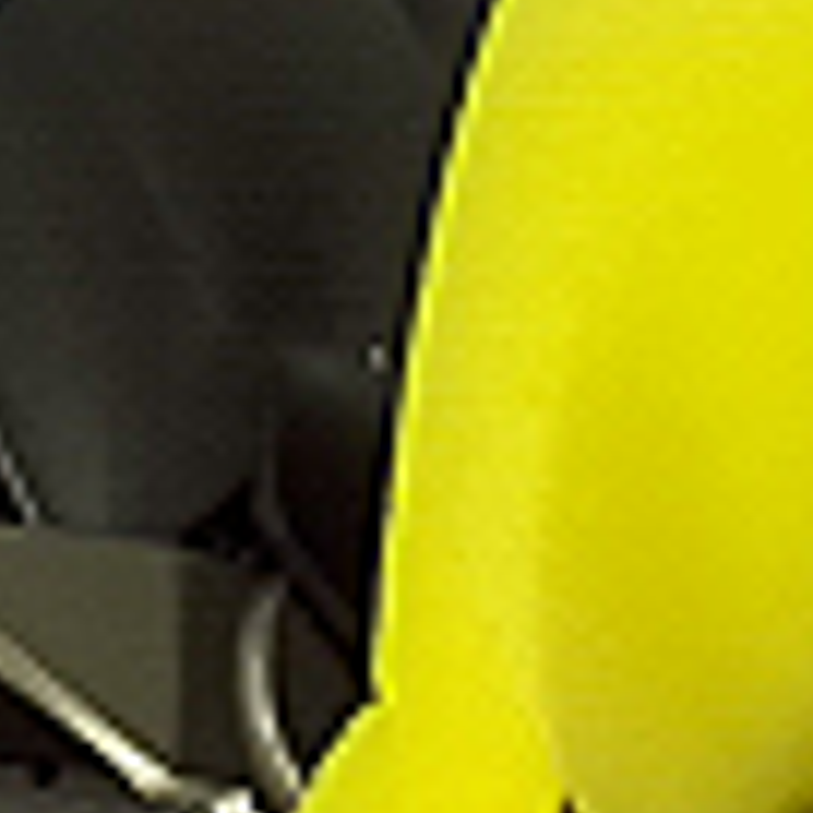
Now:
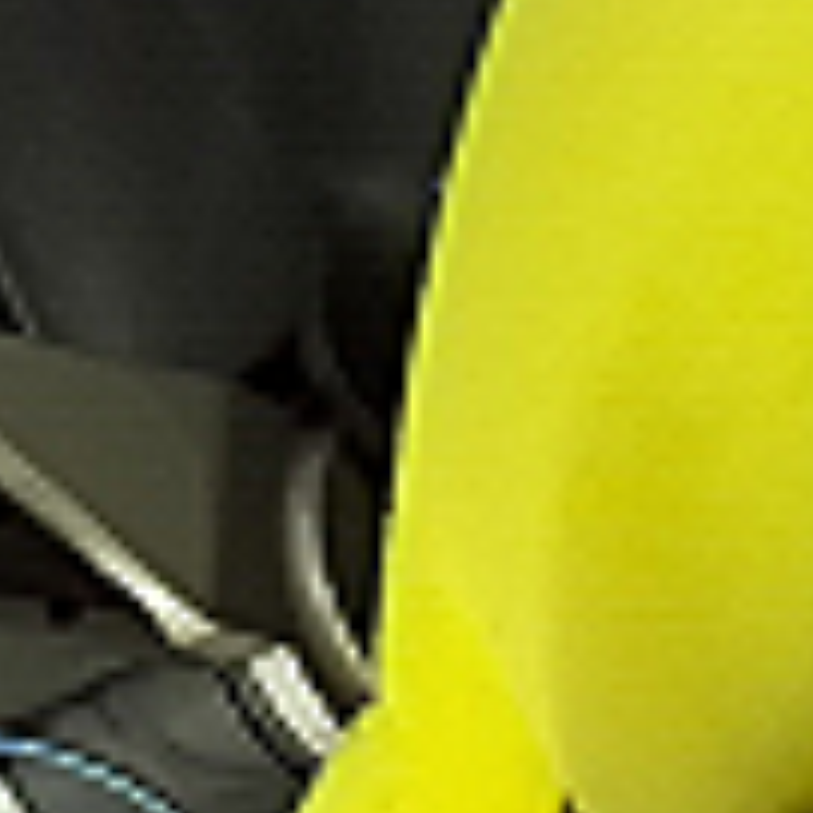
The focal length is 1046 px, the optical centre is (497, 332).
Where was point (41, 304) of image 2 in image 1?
[24, 452]
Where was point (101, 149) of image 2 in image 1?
[81, 312]
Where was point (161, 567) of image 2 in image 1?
[125, 725]
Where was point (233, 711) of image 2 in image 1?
out of view
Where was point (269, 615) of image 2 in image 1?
[224, 760]
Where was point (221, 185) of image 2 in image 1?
[191, 347]
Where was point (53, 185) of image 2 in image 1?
[36, 343]
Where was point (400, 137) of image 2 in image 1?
[351, 315]
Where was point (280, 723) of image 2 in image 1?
out of view
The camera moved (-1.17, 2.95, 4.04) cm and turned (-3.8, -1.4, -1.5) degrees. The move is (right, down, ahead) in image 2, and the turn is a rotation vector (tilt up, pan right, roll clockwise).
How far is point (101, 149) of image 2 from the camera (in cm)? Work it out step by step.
Match in image 1: (81, 312)
Lens distortion: small
Without the rotation = (81, 312) rotated by (3.8, 1.4, 1.5) degrees = (110, 232)
Parallax in y = 232 - 149 = 83 px
Pixels from centre = 232 - 332 = -100 px
Depth = (focal length * move down - pixels from centre * move ahead) / parallax = (1046 * 2.95 - (-100) * 4.04) / 83 = (3085.7 - (-404)) / 83 = 3489.7 / 83 = 42.0 cm
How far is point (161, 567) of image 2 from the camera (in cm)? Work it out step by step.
Match in image 1: (125, 725)
Lens distortion: small
Without the rotation = (125, 725) rotated by (3.8, 1.4, 1.5) degrees = (152, 636)
Parallax in y = 636 - 567 = 69 px
Pixels from centre = 636 - 332 = 304 px
Depth = (focal length * move down - pixels from centre * move ahead) / parallax = (1046 * 2.95 - 304 * 4.04) / 69 = (3085.7 - 1228.16) / 69 = 1857.54 / 69 = 26.9 cm
